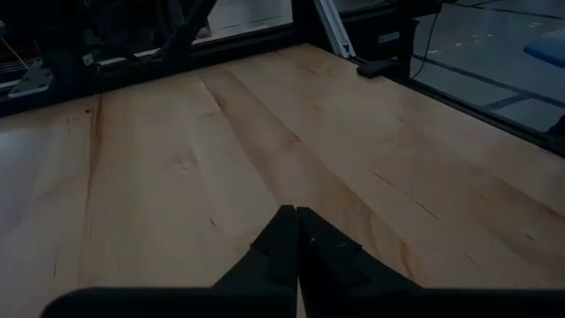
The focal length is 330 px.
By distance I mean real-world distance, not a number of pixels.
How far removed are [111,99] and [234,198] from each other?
11.44 inches

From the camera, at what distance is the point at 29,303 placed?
176 mm

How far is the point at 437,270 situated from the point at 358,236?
0.148 feet

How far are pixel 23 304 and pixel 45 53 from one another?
1.185 feet

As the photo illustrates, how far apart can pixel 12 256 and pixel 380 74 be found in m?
0.390

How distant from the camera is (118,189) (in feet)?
0.846

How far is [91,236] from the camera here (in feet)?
0.707

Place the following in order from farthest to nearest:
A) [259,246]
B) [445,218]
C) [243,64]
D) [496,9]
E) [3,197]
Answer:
[496,9], [243,64], [3,197], [445,218], [259,246]

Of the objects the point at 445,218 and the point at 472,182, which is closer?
the point at 445,218

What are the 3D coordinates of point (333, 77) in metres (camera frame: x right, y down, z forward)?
(0.063, -0.101, 0.409)

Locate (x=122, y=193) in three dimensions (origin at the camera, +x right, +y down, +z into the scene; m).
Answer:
(-0.128, 0.027, 0.254)

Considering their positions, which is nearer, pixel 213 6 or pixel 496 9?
pixel 213 6

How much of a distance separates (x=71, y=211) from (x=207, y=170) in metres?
0.107

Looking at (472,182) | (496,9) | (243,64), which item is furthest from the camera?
(496,9)

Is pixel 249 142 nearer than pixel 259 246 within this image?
No

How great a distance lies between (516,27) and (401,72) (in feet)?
11.842

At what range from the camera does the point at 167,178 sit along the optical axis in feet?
0.869

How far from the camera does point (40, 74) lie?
1.495ft

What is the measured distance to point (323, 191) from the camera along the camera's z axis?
23.2 cm

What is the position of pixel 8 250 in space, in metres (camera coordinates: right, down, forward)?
(-0.187, 0.062, 0.212)

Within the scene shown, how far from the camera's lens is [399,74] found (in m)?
0.394

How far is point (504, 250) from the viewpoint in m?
0.178

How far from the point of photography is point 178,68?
1.572 feet
